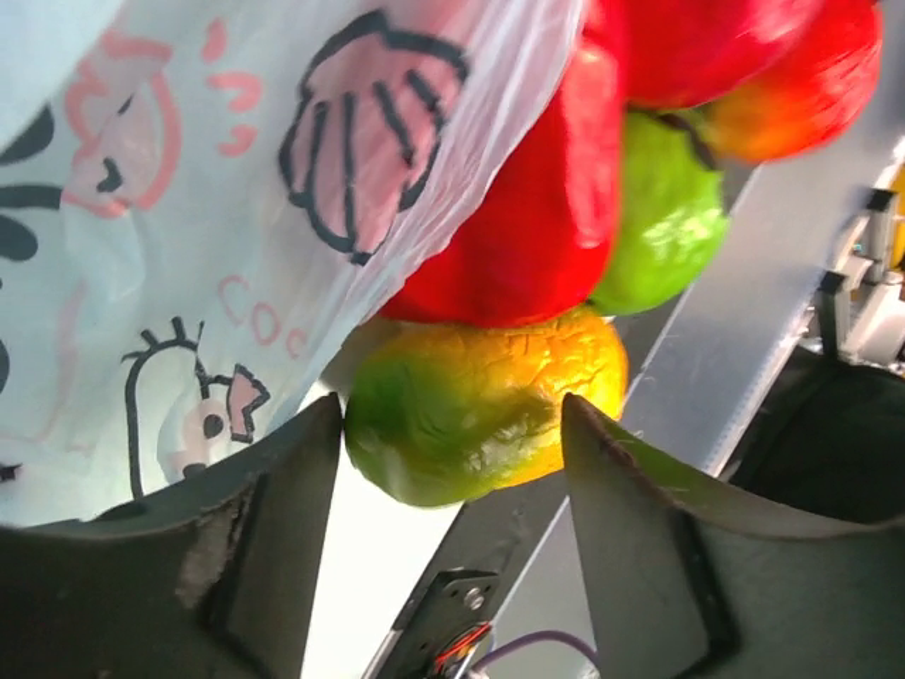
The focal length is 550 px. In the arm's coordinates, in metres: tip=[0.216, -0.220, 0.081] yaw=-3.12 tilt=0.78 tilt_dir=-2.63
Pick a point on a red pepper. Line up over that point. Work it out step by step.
Red pepper: at (529, 255)
Spot straight below the gripper: (450, 400)
Gap right in the image: about 0.010 m
Gap up in the image: about 0.044 m
Image right, in the arm's axes = (cos(yaw), sin(yaw)) = (cos(-3.12), sin(-3.12)) = (-1.000, -0.022)
Image up, in the arm's axes = (-sin(yaw), cos(yaw)) = (0.022, -1.000)
Move = gap right * image right + gap up * image up = 0.010 * (-1.000, -0.022) + 0.044 * (0.022, -1.000) = (-0.009, -0.044) m
Goal = tip + move = (0.216, -0.220) + (-0.009, -0.044) = (0.207, -0.264) m
Length of the move = sqrt((-0.009)^2 + (-0.044)^2) = 0.045 m
Already lined up (within 0.02 m)? 0.045 >= 0.02, so no
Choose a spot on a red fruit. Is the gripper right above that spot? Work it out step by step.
Red fruit: at (693, 48)
Spot straight below the gripper: (450, 400)
Gap right in the image: about 0.066 m
Gap up in the image: about 0.082 m
Image right, in the arm's axes = (cos(yaw), sin(yaw)) = (cos(-3.12), sin(-3.12)) = (-1.000, -0.022)
Image up, in the arm's axes = (-sin(yaw), cos(yaw)) = (0.022, -1.000)
Move = gap right * image right + gap up * image up = 0.066 * (-1.000, -0.022) + 0.082 * (0.022, -1.000) = (-0.064, -0.083) m
Goal = tip + move = (0.216, -0.220) + (-0.064, -0.083) = (0.152, -0.303) m
Length of the move = sqrt((-0.064)^2 + (-0.083)^2) = 0.105 m
Lined up (within 0.02 m)? 0.105 >= 0.02, so no
